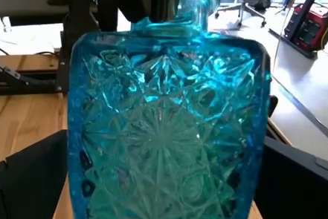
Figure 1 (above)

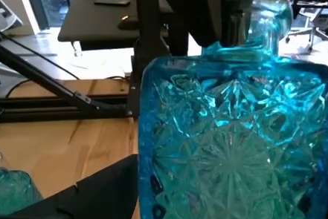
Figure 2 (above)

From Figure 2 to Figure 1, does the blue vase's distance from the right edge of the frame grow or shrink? Grow.
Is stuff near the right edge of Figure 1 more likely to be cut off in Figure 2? Yes.
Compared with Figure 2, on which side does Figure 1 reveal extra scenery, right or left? Right.
